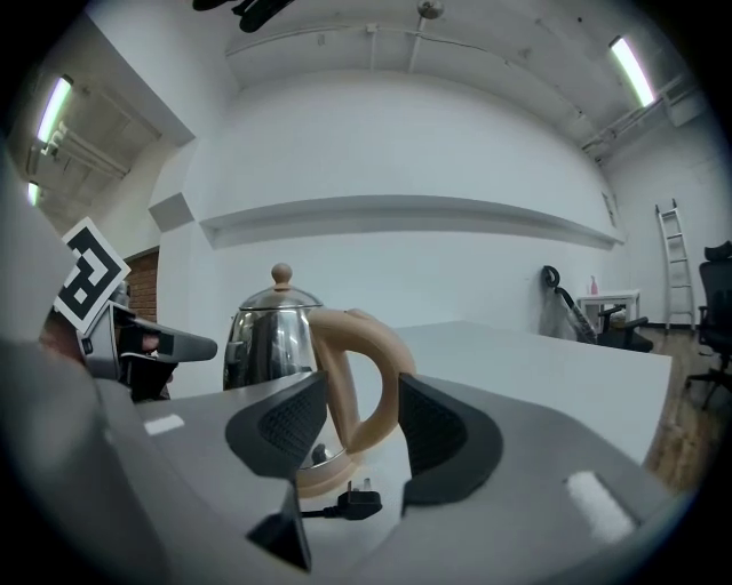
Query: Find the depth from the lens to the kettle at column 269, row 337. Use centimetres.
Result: About 13.8 centimetres.
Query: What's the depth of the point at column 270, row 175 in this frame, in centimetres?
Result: About 84.7 centimetres.
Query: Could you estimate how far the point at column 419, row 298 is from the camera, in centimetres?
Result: About 99.9 centimetres.
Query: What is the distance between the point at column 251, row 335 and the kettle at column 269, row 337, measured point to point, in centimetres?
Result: About 1.9 centimetres.
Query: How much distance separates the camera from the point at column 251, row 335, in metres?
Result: About 0.138 metres.
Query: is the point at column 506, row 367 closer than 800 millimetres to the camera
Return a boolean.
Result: True
